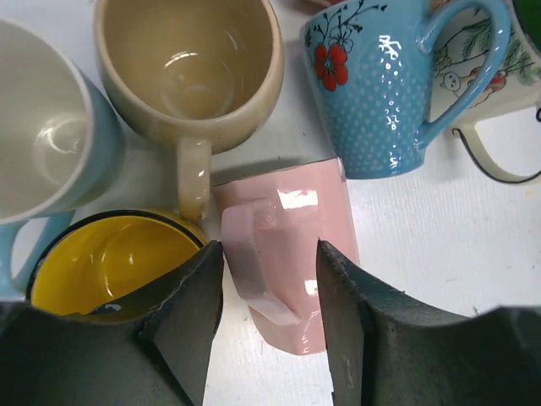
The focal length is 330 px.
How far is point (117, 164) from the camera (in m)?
0.18
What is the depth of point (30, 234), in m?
0.15
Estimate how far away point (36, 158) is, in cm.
21.4
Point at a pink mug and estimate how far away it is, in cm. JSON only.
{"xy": [276, 213], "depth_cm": 17.0}
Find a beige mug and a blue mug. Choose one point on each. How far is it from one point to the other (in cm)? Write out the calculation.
Beige mug: pixel (192, 68), depth ~ 22.5 cm
Blue mug: pixel (367, 55), depth ~ 18.3 cm
Offset across the image ~ 10.8 cm
Depth offset = 22.5 - 18.3 = 4.2 cm
Total distance = sqrt(offset across the image**2 + depth offset**2) = sqrt(10.8**2 + 4.2**2) = 11.6 cm
